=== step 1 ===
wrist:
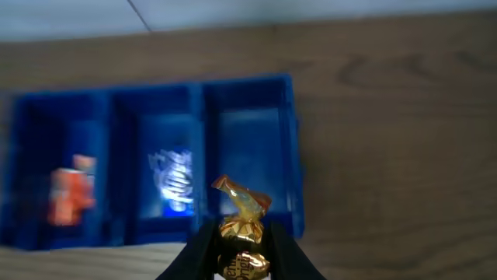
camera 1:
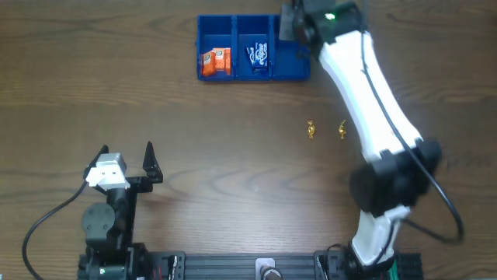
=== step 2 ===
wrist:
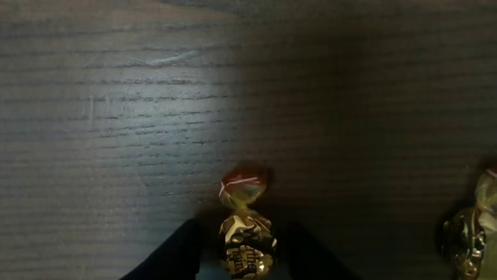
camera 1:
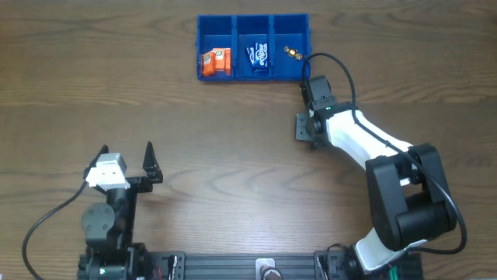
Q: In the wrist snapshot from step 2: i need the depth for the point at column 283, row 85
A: It's roughly 8.8 centimeters from the lens.
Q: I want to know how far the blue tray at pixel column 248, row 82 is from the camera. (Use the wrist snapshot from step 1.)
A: Close to 26.8 centimeters.
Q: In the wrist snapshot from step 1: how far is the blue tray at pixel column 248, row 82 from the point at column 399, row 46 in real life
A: Approximately 24.6 centimeters.
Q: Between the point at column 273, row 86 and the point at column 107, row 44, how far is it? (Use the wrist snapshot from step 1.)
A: Straight line: 27.2 centimeters.
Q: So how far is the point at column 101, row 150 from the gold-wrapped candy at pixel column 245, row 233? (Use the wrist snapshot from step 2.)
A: About 5.9 centimeters apart.
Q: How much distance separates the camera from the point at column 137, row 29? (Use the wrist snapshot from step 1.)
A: About 37.3 centimeters from the camera.
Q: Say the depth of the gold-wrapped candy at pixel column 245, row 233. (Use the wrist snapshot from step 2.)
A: Estimated at 7.7 centimeters.
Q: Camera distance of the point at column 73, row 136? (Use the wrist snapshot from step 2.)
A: 9.1 centimeters, roughly.
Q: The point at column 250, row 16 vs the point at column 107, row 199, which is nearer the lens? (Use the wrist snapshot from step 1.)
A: The point at column 107, row 199 is nearer.
